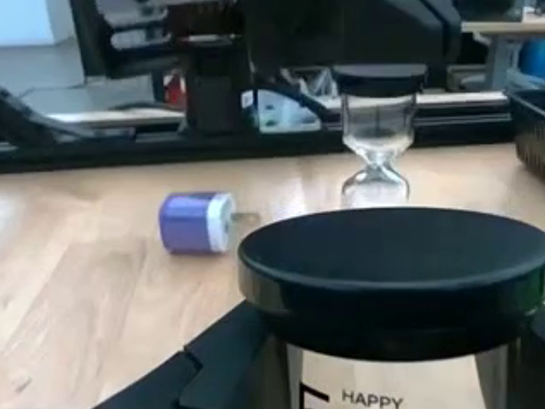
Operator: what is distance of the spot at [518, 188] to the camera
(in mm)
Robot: Looks like 369 mm.
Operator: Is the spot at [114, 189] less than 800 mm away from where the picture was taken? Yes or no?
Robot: yes
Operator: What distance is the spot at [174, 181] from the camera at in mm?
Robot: Approximately 419 mm.
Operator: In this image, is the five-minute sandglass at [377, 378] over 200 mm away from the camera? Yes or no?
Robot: no
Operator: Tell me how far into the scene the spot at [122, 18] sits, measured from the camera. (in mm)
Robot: It's roughly 200 mm from the lens.
